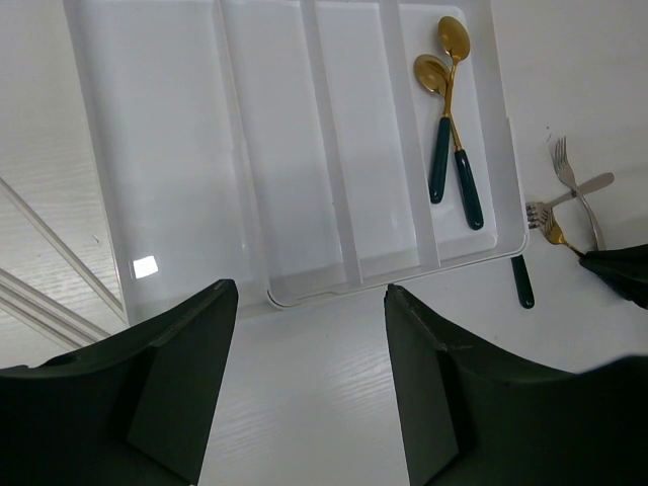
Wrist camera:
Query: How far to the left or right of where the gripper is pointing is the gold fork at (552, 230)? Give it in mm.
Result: right by 267
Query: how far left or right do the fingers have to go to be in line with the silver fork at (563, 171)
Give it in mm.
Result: right by 285
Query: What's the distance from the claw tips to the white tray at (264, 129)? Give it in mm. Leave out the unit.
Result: 232
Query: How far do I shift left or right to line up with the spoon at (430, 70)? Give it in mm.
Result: right by 109
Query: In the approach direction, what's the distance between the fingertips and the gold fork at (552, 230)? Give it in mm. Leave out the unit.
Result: 223
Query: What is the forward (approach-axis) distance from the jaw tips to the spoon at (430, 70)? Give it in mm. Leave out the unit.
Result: 301
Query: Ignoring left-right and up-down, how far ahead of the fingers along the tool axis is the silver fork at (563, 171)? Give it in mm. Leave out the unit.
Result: 283
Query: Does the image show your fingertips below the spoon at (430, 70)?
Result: yes
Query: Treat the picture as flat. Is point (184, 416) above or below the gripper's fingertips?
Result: below
